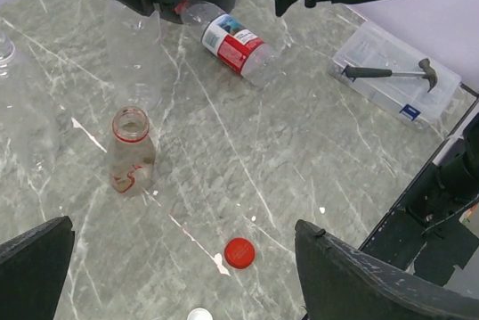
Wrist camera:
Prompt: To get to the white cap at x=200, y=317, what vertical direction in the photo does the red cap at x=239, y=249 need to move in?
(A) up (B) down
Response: B

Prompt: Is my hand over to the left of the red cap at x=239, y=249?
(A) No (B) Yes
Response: B

